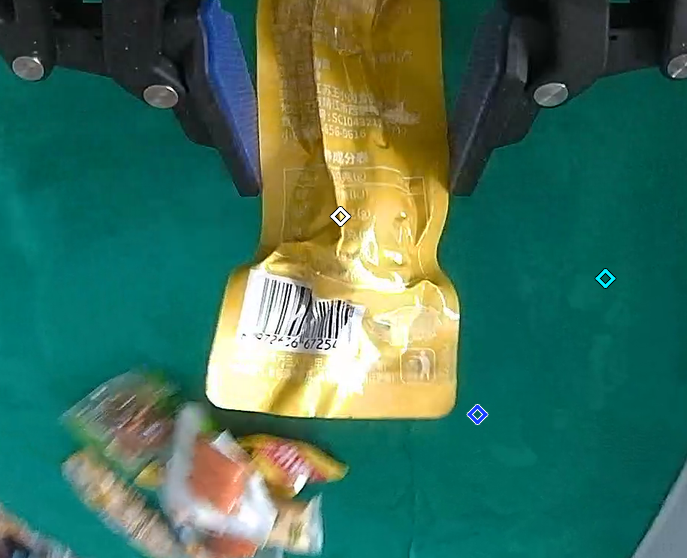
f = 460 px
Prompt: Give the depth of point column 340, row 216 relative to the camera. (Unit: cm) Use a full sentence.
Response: The distance from the camera to point column 340, row 216 is 10.6 cm.

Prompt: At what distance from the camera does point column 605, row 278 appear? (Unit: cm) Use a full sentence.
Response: The distance from the camera to point column 605, row 278 is 15.5 cm.

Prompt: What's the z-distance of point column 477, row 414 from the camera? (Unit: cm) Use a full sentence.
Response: The range from the camera to point column 477, row 414 is 20.0 cm.

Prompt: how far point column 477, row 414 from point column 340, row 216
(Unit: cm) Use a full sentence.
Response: The direct distance between point column 477, row 414 and point column 340, row 216 works out to 13.6 cm.

